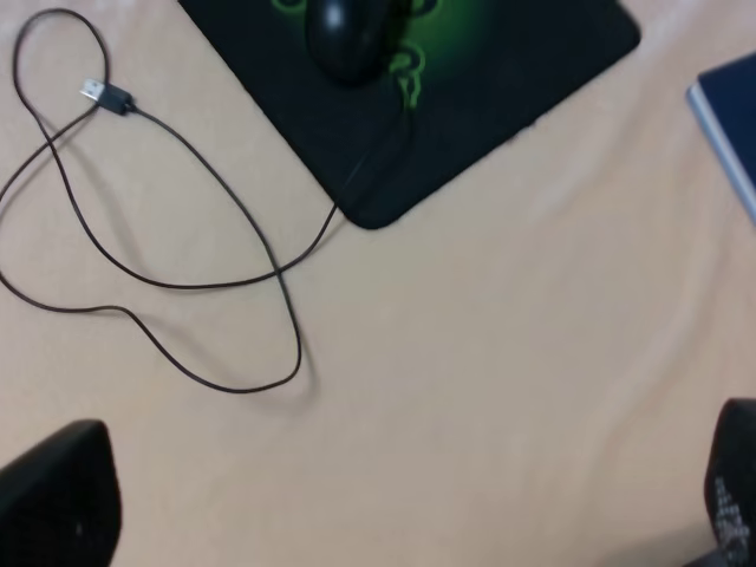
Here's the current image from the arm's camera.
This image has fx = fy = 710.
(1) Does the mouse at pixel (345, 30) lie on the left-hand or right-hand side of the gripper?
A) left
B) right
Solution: A
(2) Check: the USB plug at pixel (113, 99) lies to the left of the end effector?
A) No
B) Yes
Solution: B
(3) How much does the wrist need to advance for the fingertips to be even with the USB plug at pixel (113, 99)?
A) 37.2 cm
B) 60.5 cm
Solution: A
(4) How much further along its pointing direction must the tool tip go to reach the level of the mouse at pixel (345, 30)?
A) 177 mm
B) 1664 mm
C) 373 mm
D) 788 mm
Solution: C
